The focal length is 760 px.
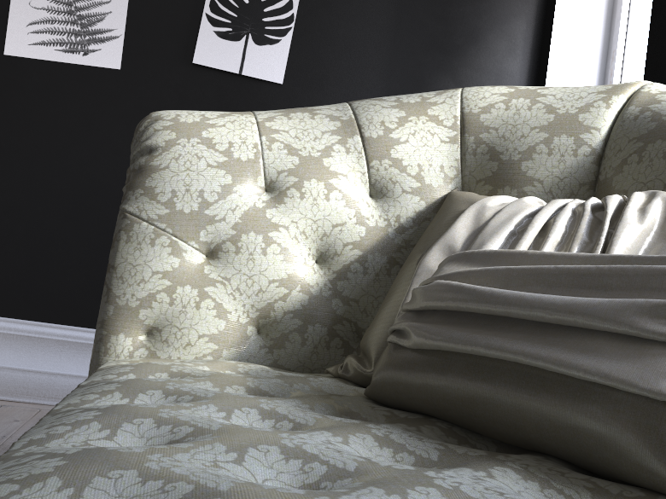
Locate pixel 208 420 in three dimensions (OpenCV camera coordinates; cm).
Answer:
(-12, 16, 72)

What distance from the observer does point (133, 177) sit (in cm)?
152

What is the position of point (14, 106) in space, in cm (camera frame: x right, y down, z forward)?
(-133, -60, 320)

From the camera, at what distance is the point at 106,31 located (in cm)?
328

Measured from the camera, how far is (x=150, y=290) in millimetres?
1431

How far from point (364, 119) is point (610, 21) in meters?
2.56

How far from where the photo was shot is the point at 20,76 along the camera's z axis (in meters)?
3.21

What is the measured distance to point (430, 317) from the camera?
940 millimetres

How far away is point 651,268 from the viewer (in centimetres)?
75

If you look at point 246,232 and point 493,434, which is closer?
point 493,434

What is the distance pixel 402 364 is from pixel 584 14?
3.20m

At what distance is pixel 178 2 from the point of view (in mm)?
3348

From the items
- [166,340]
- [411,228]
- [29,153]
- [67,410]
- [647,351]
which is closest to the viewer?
[647,351]

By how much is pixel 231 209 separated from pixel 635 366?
964mm

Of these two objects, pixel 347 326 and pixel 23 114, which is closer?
pixel 347 326

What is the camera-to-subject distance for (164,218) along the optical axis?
146 cm

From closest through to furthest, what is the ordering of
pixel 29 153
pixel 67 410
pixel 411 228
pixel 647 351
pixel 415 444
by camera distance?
pixel 647 351, pixel 415 444, pixel 67 410, pixel 411 228, pixel 29 153

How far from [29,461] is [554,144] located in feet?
3.93

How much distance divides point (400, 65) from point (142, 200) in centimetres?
230

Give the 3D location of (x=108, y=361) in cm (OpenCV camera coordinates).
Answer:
(-40, 20, 137)

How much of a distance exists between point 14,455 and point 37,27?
302 centimetres

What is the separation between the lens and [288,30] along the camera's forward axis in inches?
135
